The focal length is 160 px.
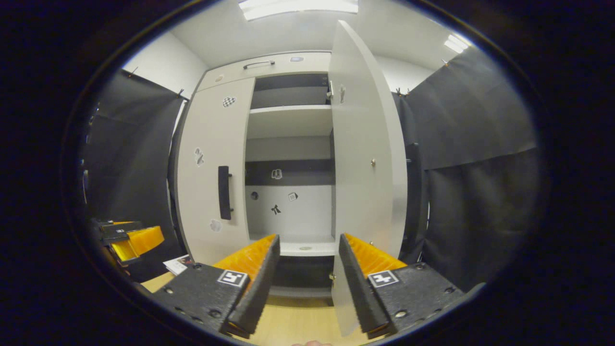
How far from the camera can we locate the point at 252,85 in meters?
0.38

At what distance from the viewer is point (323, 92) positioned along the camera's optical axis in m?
0.50

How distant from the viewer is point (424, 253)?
0.77m

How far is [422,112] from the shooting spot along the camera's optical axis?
0.80 m

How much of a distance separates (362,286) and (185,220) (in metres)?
0.53

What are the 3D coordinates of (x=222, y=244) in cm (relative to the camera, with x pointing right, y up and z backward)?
(-25.4, -22.9, -36.2)

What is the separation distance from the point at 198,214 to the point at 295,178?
434mm

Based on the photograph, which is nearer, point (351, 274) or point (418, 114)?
point (351, 274)

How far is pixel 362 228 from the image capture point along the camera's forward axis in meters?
0.17

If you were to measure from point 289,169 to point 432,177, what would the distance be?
0.93 m

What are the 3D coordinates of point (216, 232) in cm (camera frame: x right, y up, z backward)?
(-26.6, -18.5, -36.2)

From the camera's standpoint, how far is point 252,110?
0.39 metres

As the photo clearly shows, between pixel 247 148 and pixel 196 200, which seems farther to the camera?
pixel 247 148

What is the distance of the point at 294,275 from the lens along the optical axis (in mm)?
514

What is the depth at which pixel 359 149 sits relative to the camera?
0.19m

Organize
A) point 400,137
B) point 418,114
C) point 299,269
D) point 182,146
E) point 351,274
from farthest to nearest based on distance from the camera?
point 418,114
point 299,269
point 182,146
point 400,137
point 351,274

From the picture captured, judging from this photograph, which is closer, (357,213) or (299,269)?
(357,213)

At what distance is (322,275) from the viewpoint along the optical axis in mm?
515

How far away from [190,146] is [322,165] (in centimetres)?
51.8

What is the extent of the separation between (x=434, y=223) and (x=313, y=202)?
884 millimetres

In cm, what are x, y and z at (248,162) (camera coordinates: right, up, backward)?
(-28.6, 7.8, -68.8)

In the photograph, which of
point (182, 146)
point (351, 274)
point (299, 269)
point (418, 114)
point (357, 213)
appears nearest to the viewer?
point (351, 274)

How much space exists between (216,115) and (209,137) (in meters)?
0.08
